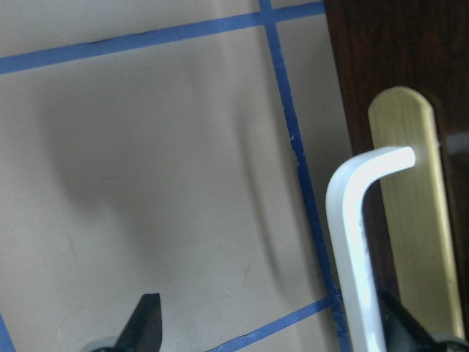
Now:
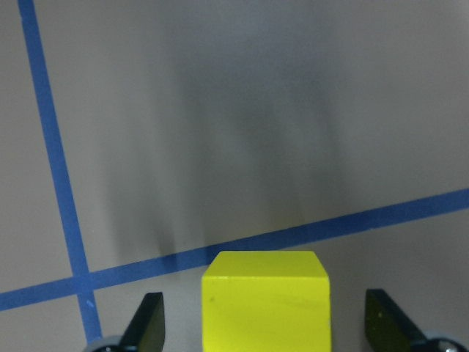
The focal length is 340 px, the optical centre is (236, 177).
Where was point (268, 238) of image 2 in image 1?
out of view
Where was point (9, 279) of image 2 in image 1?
out of view
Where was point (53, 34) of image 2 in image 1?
out of view
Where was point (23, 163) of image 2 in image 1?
out of view
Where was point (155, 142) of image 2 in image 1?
out of view
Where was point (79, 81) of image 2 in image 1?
out of view
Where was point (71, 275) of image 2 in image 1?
out of view
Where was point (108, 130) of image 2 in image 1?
out of view
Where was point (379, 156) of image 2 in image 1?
out of view
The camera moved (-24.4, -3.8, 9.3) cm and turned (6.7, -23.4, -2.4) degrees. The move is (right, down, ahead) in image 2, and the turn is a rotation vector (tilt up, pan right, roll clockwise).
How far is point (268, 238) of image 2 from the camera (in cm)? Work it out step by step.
Match in image 1: out of view, so can't triangulate
Depth by eye ≈ 18.3 cm
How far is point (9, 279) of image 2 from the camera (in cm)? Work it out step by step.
Match in image 1: out of view, so can't triangulate
Depth by eye ≈ 19.6 cm
